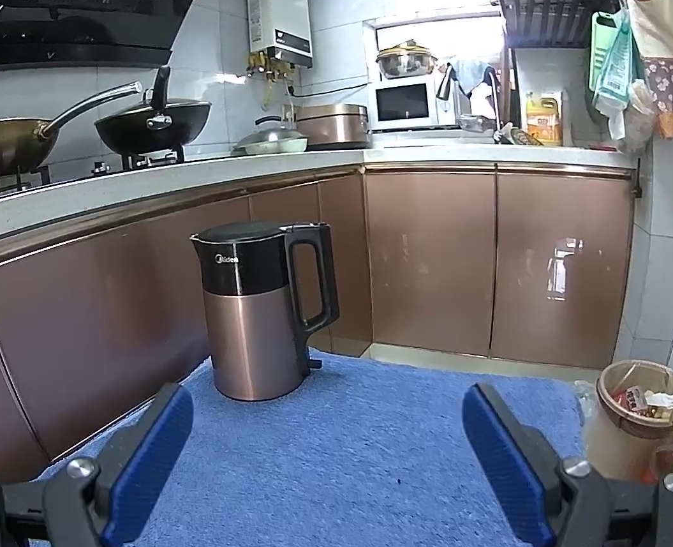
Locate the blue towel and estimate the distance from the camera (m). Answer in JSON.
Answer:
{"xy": [333, 518], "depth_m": 0.329}

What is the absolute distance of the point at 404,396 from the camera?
52.8cm

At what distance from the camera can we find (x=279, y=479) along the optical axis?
38.7cm

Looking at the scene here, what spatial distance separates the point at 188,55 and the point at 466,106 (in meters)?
1.149

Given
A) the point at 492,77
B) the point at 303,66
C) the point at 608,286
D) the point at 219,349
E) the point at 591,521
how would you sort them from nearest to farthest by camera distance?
the point at 591,521, the point at 219,349, the point at 608,286, the point at 492,77, the point at 303,66

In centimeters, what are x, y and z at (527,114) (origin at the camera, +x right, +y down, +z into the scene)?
(80.6, -67.0, 141.2)

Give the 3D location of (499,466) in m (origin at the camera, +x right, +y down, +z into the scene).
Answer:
(0.043, 0.050, 0.087)

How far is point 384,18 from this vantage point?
1609 mm

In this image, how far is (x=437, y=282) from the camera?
130.5cm

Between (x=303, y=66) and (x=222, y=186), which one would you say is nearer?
(x=222, y=186)

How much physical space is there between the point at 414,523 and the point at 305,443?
0.177 metres

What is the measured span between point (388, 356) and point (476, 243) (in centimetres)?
55.8

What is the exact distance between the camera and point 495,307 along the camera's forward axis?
4.045 ft

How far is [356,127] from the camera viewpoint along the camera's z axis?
5.275ft

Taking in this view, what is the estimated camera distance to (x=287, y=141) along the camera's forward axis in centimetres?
143.1

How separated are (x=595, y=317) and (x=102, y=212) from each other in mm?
1348

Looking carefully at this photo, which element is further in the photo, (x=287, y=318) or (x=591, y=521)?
(x=287, y=318)

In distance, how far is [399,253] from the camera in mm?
1337
